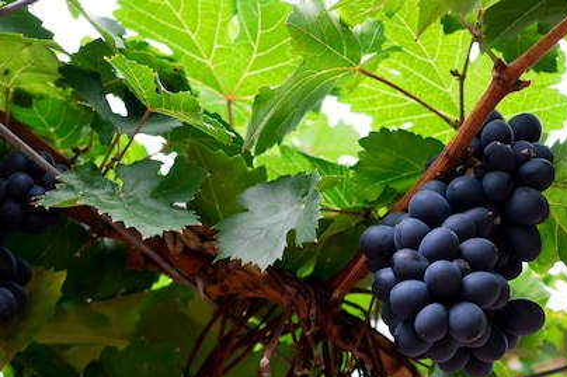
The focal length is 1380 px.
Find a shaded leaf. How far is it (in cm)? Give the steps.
Location: (271, 220)
Edges: (221, 255), (316, 188)
Span in pixels = √((316 - 221)² + (255 - 188)²) = 116 px
True span ≈ 6.5 cm
Distance from the camera = focal length × true span / span in pixels = 1380 × 6.5 / 116 = 77.3 cm
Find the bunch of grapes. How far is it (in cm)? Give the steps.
Location: (465, 252)
Edges: (423, 356), (521, 115)
Span in pixels = √((521 - 423)² + (356 - 115)²) = 260 px
True span ≈ 13.8 cm
Distance from the camera = focal length × true span / span in pixels = 1380 × 13.8 / 260 = 73.2 cm
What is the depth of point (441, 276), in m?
0.692
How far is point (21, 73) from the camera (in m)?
0.840
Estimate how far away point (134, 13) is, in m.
0.912
